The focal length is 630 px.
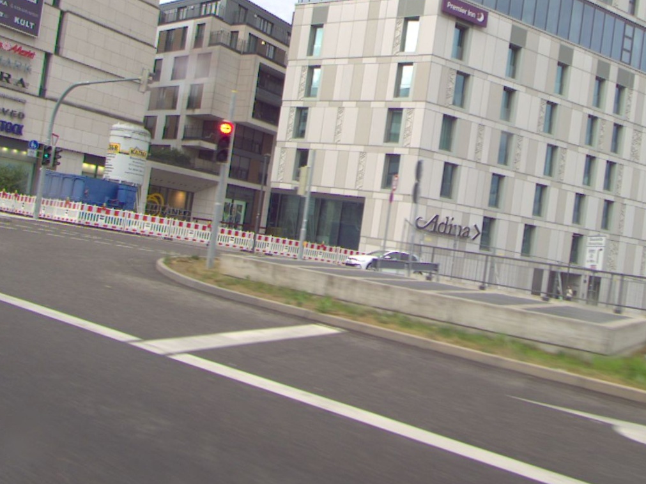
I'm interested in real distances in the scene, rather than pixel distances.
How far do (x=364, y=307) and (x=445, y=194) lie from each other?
1212 inches

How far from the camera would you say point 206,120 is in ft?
212

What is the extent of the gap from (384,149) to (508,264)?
11.6m

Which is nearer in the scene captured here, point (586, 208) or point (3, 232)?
point (3, 232)

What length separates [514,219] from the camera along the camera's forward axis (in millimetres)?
42546

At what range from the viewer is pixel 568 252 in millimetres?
44898

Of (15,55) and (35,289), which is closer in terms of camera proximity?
(35,289)

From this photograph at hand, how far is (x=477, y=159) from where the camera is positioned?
4083 cm

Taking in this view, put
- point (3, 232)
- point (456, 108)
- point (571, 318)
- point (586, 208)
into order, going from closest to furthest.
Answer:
point (571, 318) → point (3, 232) → point (456, 108) → point (586, 208)

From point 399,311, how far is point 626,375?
3.76 meters

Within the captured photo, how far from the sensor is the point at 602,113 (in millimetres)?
45537

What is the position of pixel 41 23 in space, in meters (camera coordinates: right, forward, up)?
(-19.88, 46.68, 14.99)

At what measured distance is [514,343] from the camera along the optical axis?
9.25 meters

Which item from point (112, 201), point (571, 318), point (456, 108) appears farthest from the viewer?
point (456, 108)

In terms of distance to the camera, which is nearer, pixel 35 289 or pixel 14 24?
pixel 35 289

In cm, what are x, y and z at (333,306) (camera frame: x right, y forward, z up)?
(21, 1097, -106)

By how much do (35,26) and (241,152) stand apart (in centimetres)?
2271

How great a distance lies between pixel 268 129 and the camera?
64.6 metres

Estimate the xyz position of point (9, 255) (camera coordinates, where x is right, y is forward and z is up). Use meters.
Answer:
(-5.98, 12.86, -0.23)

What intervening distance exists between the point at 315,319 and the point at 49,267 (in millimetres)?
5295

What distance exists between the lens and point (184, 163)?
60262mm

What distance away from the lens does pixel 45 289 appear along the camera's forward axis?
9300mm

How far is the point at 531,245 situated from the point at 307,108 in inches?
728
